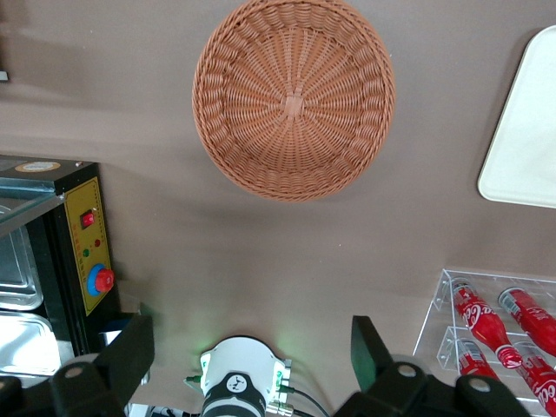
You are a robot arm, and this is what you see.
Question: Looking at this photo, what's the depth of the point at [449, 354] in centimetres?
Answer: 62.3 centimeters

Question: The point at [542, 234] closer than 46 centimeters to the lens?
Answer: no

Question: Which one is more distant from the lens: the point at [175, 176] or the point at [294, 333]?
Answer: the point at [294, 333]

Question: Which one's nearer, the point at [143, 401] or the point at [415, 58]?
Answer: the point at [415, 58]

